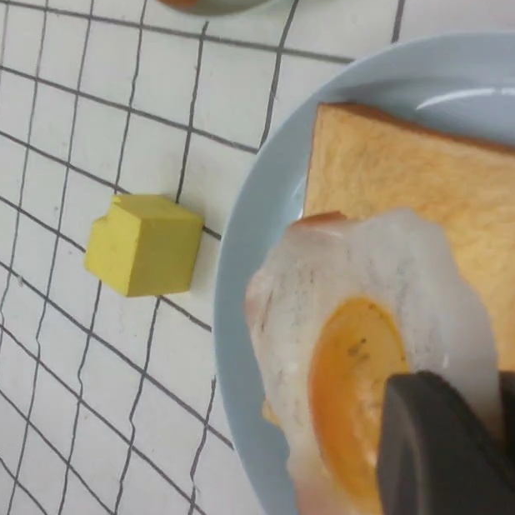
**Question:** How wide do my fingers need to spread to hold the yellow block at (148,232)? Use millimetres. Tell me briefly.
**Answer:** Maybe 47 millimetres.

